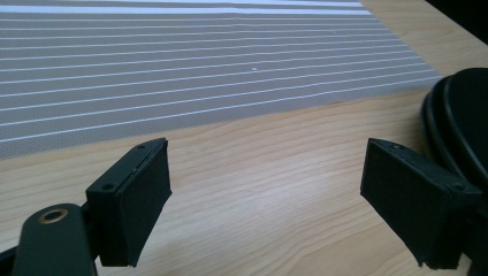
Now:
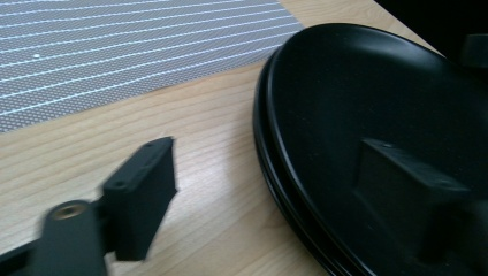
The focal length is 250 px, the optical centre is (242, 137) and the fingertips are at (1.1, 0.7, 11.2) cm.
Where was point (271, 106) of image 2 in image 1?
[453, 124]
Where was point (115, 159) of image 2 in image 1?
[315, 148]
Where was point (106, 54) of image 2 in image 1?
[295, 73]
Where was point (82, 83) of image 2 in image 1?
[284, 91]
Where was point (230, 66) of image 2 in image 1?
[380, 93]
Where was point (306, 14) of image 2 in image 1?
[431, 56]
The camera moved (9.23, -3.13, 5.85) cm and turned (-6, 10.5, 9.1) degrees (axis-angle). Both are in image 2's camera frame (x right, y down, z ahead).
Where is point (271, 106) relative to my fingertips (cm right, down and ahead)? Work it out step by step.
Match in image 1: (453, 124)
Lens distortion: small
Corrected for the turn = (453, 124) rotated by (6, -10.5, -9.1) degrees = (381, 74)
Disparity in x = 381 − 271 = 110 px
Pixels from centre = 381 − 242 = 139 px
Depth = (focal length × move right − pixels from centre × move ahead) ÷ disparity = (250 × 9.23 − 139 × 5.85) ÷ 110 = (2307.5 − 813.15) ÷ 110 = 1494.35 ÷ 110 = 13.6 cm
Right of the camera = (x − centre x) × depth ÷ focal length = (271 − 242) × 13.6 ÷ 250 = 1.6 cm
Down from the camera = (y − centre y) × depth ÷ focal length = (106 − 137) × 13.6 ÷ 250 = -1.7 cm
Offset = (right, down, depth) − fingertips = (1.6, -1.7, 13.6) − (1.1, 0.7, 11.2) = (0.5, -2.4, 2.4) cm
Between the fingers? no
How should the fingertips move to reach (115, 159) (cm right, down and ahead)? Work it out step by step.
Match in image 1: (315, 148)
Lens distortion: small
Corrected for the turn = (315, 148) rotated by (6, -10.5, -9.1) degrees = (266, 114)
Disparity in x = 266 − 115 = 151 px
Pixels from centre = 266 − 242 = 24 px
Depth = (focal length × move right − pixels from centre × move ahead) ÷ disparity = (250 × 9.23 − 24 × 5.85) ÷ 151 = (2307.5 − 140.4) ÷ 151 = 2167.1 ÷ 151 = 14.4 cm
Right of the camera = (x − centre x) × depth ÷ focal length = (115 − 242) × 14.4 ÷ 250 = -7.3 cm
Down from the camera = (y − centre y) × depth ÷ focal length = (159 − 137) × 14.4 ÷ 250 = 1.3 cm
Offset = (right, down, depth) − fingertips = (-7.3, 1.3, 14.4) − (1.1, 0.7, 11.2) = (-8.4, 0.6, 3.2) cm
Between the fingers? no
